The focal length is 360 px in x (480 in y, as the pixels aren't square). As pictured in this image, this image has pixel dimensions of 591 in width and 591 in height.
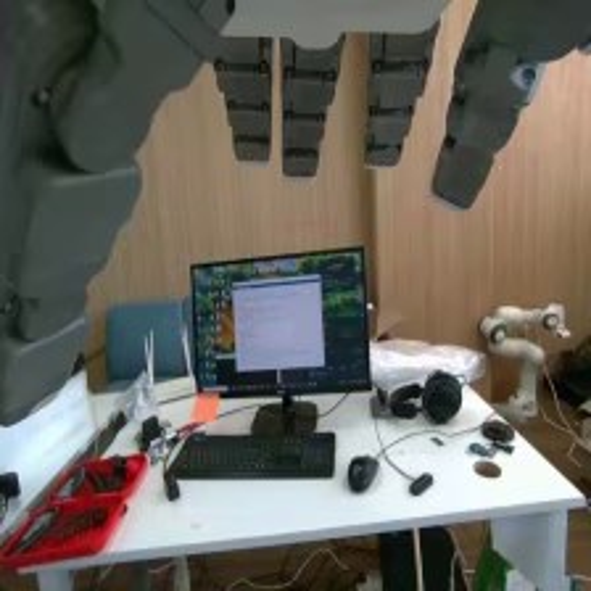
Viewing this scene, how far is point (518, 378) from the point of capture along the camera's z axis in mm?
2796

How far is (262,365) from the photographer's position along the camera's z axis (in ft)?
3.639

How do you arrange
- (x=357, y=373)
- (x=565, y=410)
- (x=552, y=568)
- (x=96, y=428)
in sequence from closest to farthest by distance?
(x=552, y=568) < (x=357, y=373) < (x=96, y=428) < (x=565, y=410)

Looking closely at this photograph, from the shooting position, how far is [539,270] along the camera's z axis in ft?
8.953

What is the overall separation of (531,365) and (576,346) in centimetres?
62.6

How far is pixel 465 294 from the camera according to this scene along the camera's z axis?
2.642 m

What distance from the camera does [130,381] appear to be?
2.508m

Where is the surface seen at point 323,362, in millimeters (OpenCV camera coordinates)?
(71, 155, 1082)

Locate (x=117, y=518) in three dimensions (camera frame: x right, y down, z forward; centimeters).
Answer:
(-40.9, 38.0, 80.5)

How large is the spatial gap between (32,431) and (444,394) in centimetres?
120.5

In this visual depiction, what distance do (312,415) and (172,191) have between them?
6.815ft

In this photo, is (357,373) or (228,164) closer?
(357,373)

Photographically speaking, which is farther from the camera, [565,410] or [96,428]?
[565,410]

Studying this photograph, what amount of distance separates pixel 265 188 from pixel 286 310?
5.791ft

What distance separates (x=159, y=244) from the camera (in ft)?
9.070

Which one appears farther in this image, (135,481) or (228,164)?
(228,164)

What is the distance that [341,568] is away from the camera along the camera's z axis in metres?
1.607

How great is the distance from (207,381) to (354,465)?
513 millimetres

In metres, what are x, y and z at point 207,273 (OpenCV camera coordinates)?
(-0.289, -0.050, 1.134)

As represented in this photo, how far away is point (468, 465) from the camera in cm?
87.4

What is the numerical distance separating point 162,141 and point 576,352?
338.2 centimetres

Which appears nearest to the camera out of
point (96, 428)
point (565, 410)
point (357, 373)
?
point (357, 373)

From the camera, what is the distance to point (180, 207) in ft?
8.986
